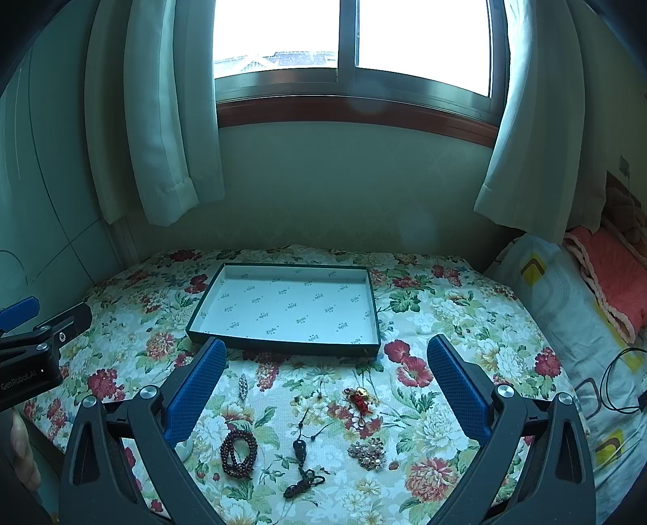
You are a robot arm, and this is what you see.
true distance the spot at <148, 397> to the spot at <140, 116> = 55.8 centimetres
depth of the spot at <209, 439> = 25.7 centimetres
point-to-point distance the spot at <347, 214>–the spot at <458, 147> = 39.6 centimetres
the spot at <503, 206> observed depth = 49.1 centimetres
the spot at <140, 116> camera range = 33.0 centimetres
camera-to-spot at <347, 218> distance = 71.1 centimetres
distance from camera to the spot at <458, 147> = 58.0 centimetres
